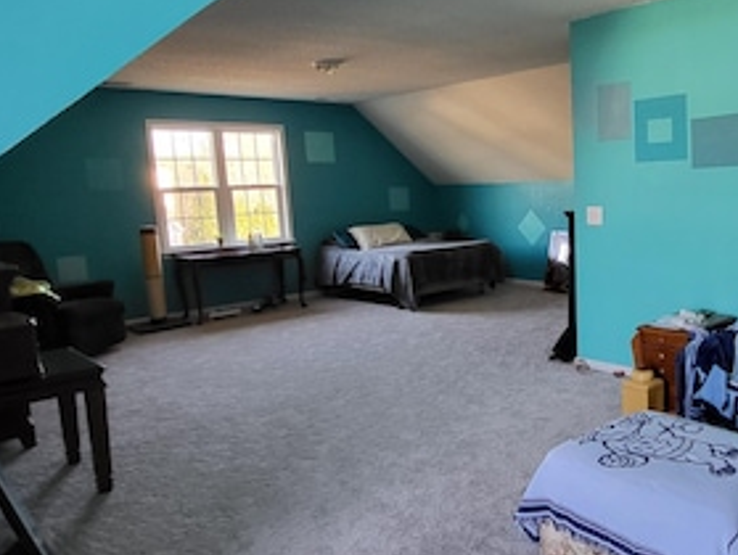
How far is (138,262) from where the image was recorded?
734 cm

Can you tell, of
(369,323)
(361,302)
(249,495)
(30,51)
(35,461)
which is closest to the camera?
(30,51)

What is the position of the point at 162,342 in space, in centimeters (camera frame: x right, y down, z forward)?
(-161, 55, 642)

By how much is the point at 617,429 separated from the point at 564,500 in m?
0.37

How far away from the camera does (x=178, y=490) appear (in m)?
3.20

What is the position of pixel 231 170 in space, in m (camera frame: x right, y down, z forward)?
(-1.30, -1.13, 7.83)

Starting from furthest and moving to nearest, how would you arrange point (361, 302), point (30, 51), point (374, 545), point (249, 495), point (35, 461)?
1. point (361, 302)
2. point (35, 461)
3. point (249, 495)
4. point (374, 545)
5. point (30, 51)

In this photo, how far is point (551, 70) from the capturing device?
5688 millimetres

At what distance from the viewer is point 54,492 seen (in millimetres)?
3331

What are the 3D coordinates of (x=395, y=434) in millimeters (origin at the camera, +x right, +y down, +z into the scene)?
(178, 799, 3523)

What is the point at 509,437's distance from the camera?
10.7ft

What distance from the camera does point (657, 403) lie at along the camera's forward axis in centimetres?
314

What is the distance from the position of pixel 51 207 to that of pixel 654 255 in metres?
5.43

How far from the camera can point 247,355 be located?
5.66 meters

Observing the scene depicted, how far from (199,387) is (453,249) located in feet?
10.8

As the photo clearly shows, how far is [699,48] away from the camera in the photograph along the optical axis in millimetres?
3352

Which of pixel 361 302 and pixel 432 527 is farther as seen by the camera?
pixel 361 302

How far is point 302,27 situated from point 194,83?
2440 mm

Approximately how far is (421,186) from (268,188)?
6.53 feet

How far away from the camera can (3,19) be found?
5.18 ft

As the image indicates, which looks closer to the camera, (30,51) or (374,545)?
(30,51)

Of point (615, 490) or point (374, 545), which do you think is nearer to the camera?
point (615, 490)

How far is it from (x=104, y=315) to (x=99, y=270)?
1.24m
